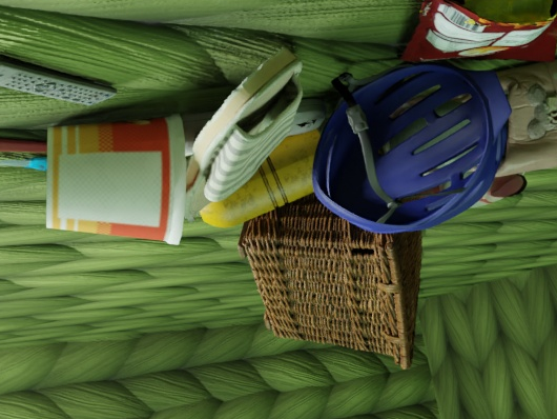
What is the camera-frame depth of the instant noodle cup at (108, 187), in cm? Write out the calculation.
Edges: (46, 178), (186, 178)
Real size parallel to the image plane ≈ 13.1 cm
Size in pixels = 186 − 46 = 140 px
Focal length ≈ 960 px
Distance = focal length × real size / size in pixels = 960 × 13.1 / 140 = 89.8 cm
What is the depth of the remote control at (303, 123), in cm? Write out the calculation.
Edges: (184, 134), (326, 115)
Real size parallel to the image plane ≈ 14.5 cm
Size in pixels = √((326 − 184)² + (134 − 115)²) = 143 px
Distance = focal length × real size / size in pixels = 960 × 14.5 / 143 = 97.3 cm
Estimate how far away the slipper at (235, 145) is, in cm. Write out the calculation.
Edges: (301, 70), (183, 211)
Real size parallel to the image plane ≈ 16.7 cm
Size in pixels = √((301 − 183)² + (211 − 70)²) = 184 px
Distance = focal length × real size / size in pixels = 960 × 16.7 / 184 = 87.1 cm
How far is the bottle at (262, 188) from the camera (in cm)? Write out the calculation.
Edges: (208, 224), (319, 132)
Real size parallel to the image plane ≈ 15.6 cm
Size in pixels = √((319 − 208)² + (224 − 132)²) = 144 px
Distance = focal length × real size / size in pixels = 960 × 15.6 / 144 = 104.0 cm
